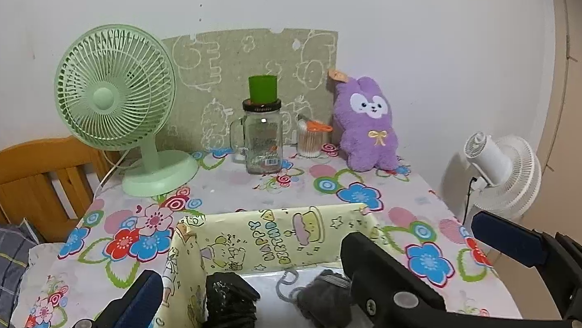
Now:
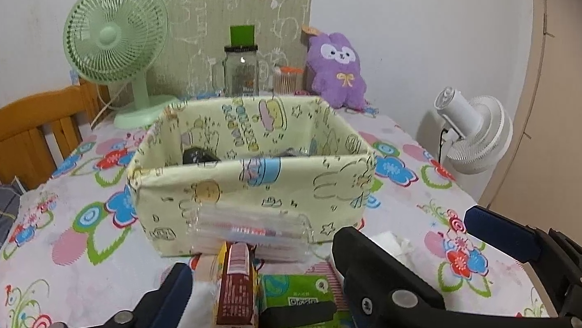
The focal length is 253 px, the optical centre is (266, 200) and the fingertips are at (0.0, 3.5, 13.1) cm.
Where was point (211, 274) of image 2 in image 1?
out of view
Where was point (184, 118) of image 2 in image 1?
[203, 234]
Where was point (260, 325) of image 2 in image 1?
out of view
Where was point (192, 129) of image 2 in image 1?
[213, 245]
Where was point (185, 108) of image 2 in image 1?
[203, 223]
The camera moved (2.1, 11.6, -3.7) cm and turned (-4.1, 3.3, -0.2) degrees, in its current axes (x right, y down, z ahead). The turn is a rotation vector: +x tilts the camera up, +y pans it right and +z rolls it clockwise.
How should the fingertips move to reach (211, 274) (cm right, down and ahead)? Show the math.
In image 1: out of view, so can't triangulate
Depth ≈ 19.5 cm
Right of the camera ≈ -4.5 cm
Down from the camera ≈ 6.0 cm
Offset = (right, down, depth) − fingertips = (-4.5, 6.0, 19.5) − (0.0, 3.5, 13.1) = (-4.5, 2.5, 6.4) cm
Would closing now pinch that exact spot? no
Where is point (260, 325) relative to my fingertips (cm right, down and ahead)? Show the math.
In image 1: out of view, so can't triangulate
Depth ≈ 15.8 cm
Right of the camera ≈ -0.4 cm
Down from the camera ≈ 8.5 cm
Offset = (right, down, depth) − fingertips = (-0.4, 8.5, 15.8) − (0.0, 3.5, 13.1) = (-0.4, 5.0, 2.7) cm
Would closing now pinch that exact spot? no
